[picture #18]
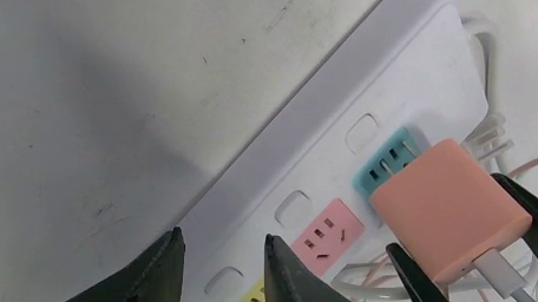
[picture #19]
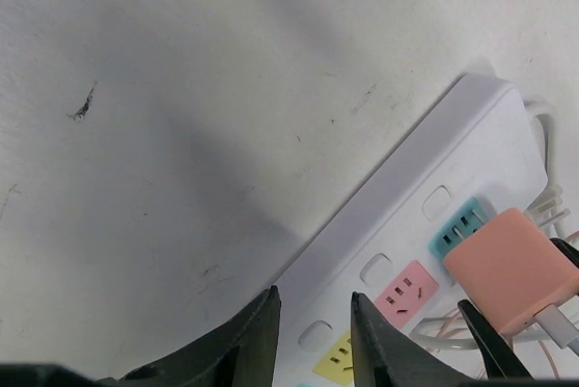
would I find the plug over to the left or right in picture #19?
right
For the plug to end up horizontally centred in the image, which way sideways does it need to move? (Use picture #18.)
left
